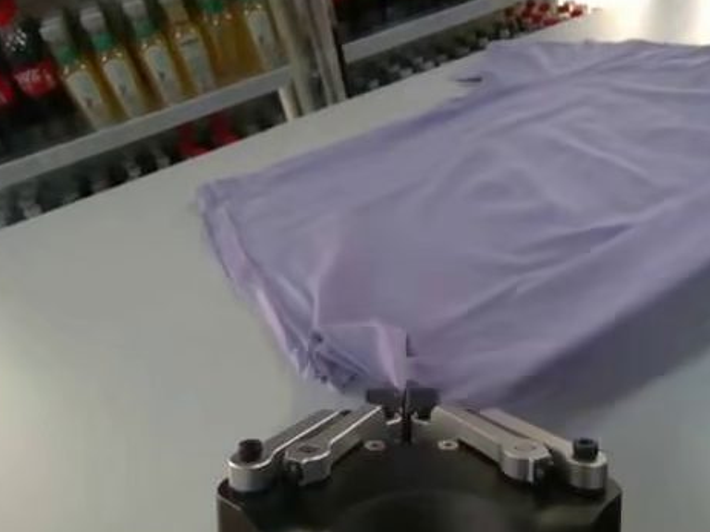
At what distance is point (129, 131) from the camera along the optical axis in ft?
3.32

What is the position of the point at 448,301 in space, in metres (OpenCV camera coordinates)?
(0.059, 0.022, 0.317)

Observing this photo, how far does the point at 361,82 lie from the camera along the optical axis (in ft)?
4.41

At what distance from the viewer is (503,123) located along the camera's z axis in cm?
48.5

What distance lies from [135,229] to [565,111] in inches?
16.76

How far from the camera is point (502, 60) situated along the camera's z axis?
24.69 inches

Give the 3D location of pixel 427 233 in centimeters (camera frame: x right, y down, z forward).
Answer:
(5.4, -2.4, 37.6)

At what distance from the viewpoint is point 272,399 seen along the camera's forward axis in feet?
0.96

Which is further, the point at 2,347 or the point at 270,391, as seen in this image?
the point at 2,347

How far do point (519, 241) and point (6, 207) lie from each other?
1168 millimetres

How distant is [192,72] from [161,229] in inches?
26.49

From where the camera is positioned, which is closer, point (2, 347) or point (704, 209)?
point (704, 209)

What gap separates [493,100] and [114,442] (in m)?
0.46

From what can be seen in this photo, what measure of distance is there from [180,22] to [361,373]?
0.94 metres

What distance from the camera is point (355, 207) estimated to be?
0.42m

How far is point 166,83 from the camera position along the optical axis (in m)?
1.02

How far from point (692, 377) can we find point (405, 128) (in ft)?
1.15

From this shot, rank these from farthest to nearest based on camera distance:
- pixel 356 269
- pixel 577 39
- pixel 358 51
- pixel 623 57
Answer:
pixel 358 51
pixel 577 39
pixel 623 57
pixel 356 269

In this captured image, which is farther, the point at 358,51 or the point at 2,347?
the point at 358,51

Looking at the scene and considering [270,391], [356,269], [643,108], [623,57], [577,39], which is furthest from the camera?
[577,39]

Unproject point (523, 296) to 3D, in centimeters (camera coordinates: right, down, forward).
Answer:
(10.2, 1.8, 30.1)

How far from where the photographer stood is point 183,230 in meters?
0.46

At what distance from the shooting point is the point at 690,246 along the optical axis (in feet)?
1.01
